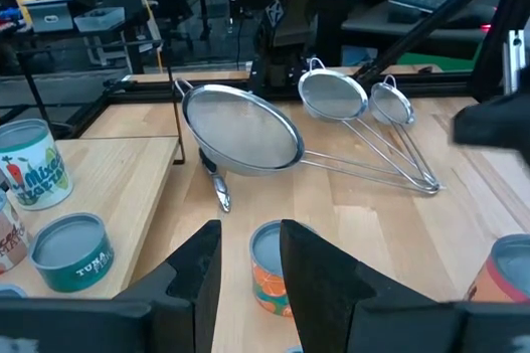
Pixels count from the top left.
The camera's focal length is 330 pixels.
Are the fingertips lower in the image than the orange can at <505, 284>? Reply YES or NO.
NO

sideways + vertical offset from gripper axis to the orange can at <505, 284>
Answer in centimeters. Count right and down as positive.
[17.8, 8.4]

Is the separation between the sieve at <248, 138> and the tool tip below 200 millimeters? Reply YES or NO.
NO

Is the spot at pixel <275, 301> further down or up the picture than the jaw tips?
down

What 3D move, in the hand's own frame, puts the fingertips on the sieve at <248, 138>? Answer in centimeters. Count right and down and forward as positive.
[3.2, 5.5, 36.6]

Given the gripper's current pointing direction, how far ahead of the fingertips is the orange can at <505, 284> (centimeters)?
7.9

